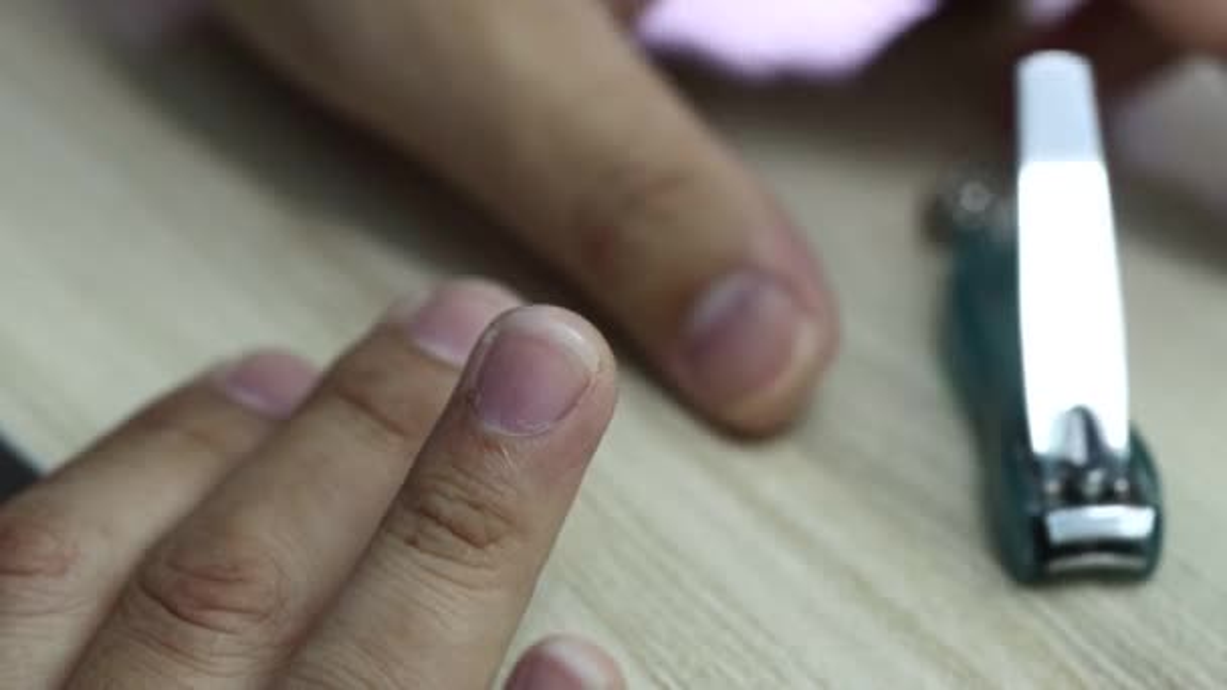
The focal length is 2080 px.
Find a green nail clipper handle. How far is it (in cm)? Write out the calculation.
Position in the image: (995, 412)
Opposite edges: (947, 206), (1108, 578)
Apparent size = √((1108 - 947)² + (578 - 206)²) = 405 px
Real size ≈ 4.2 cm
Depth = focal length × real size / apparent size = 2080 × 4.2 / 405 = 21.6 cm
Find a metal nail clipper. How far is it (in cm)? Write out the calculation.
Position in the image: (1052, 343)
Opposite edges: (1024, 61), (1072, 573)
Apparent size = √((1072 - 1024)² + (573 - 61)²) = 514 px
Real size ≈ 5.3 cm
Depth = focal length × real size / apparent size = 2080 × 5.3 / 514 = 21.4 cm
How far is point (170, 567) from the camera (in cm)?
21.0
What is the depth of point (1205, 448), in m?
0.227
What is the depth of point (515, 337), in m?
0.193
